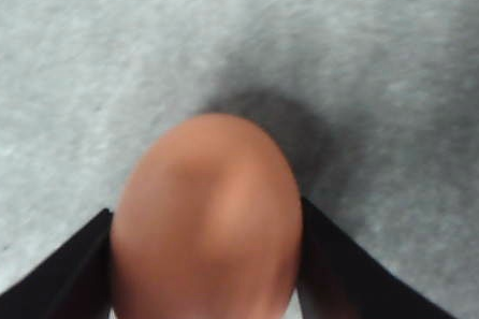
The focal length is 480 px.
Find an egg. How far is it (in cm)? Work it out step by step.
Position in the image: (206, 232)
Opposite edges: (111, 237), (301, 237)
Size in pixels = 301 - 111 = 190 px
Actual size ~ 3.8 cm
Distance = focal length * actual size / size in pixels = 480 * 3.8 / 190 = 9.6 cm
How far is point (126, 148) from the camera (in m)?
0.139
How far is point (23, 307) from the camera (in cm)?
7.6
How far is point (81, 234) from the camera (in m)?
0.103
